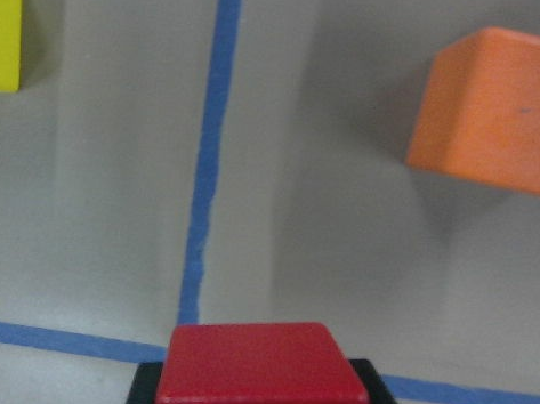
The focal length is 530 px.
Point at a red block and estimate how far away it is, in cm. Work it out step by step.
Pixel: (255, 397)
Opposite edges: (156, 397), (367, 397)
Size in pixels = 367 - 156 = 211 px
Real size ≈ 5.0 cm
Depth = focal length × real size / size in pixels = 530 × 5.0 / 211 = 12.6 cm
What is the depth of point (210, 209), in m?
0.230
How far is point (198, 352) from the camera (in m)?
0.148
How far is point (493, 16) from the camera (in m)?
0.213
